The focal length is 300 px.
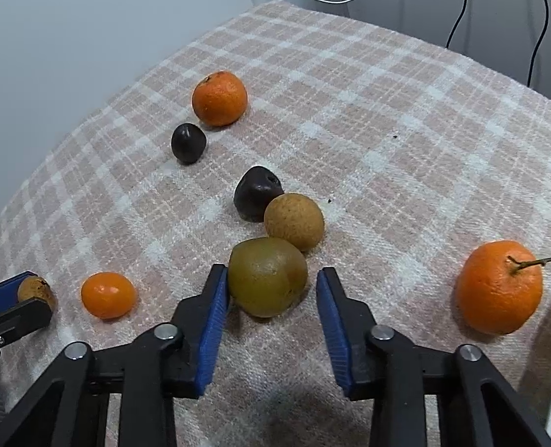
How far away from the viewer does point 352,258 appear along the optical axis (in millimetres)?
133

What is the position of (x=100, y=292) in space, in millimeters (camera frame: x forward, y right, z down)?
(126, -84, 35)

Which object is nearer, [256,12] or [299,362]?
[299,362]

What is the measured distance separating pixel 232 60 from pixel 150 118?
0.092 metres

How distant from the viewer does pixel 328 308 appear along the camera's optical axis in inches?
3.92

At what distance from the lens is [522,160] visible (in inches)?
5.26

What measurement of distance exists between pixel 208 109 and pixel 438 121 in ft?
0.486

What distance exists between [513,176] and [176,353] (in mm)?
181

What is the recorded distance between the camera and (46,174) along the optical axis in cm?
22.3

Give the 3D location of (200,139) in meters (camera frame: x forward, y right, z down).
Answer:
(0.178, -0.047, -0.052)

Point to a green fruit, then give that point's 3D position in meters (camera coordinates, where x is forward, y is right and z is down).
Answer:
(267, 283), at (0.109, -0.003, 0.022)

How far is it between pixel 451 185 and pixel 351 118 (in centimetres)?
7.5

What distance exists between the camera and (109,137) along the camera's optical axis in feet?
0.734

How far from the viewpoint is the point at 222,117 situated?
0.188 meters

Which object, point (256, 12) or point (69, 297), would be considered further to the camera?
point (256, 12)

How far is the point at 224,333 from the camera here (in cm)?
12.5

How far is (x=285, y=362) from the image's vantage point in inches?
4.48

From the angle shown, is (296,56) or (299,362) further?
(296,56)
